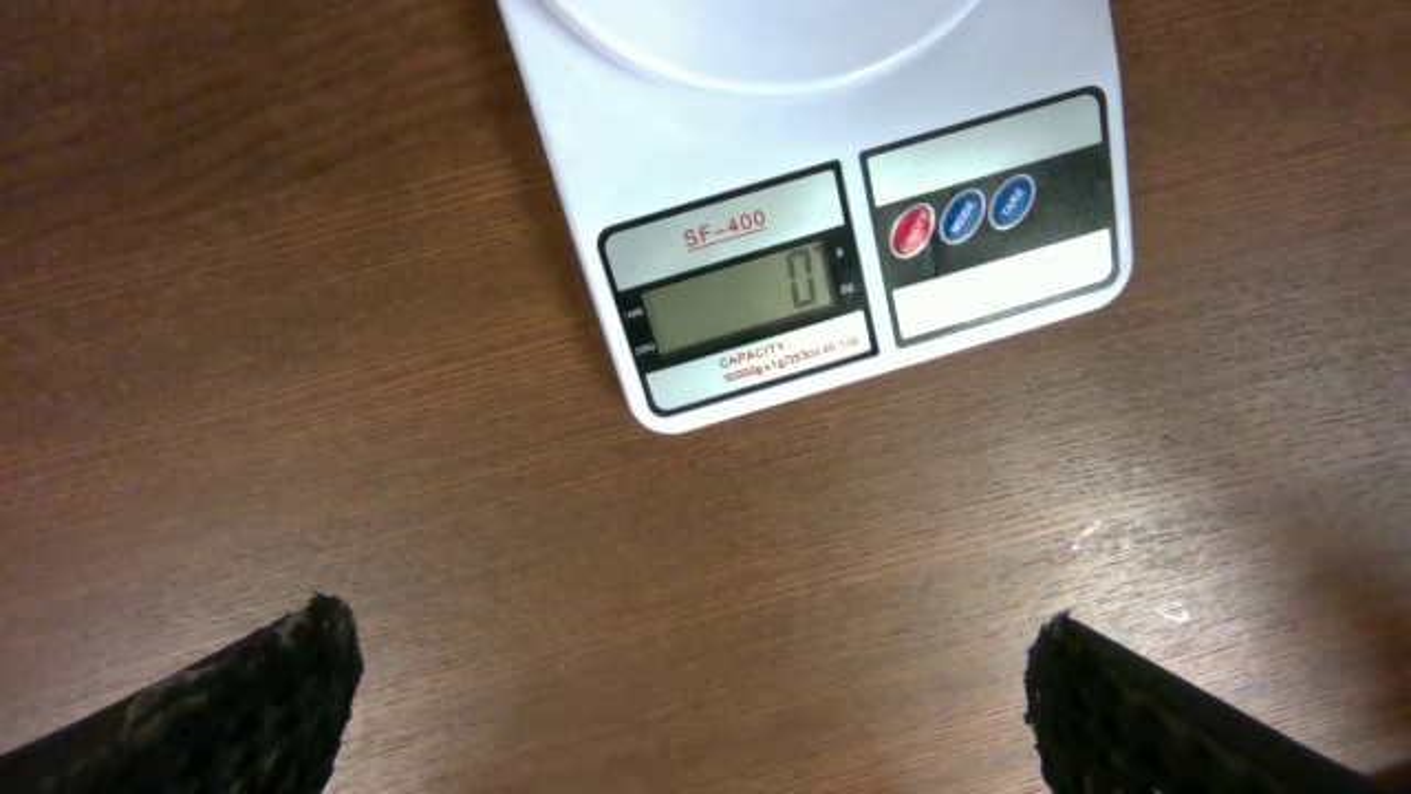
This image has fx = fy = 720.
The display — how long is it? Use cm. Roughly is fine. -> 5 cm
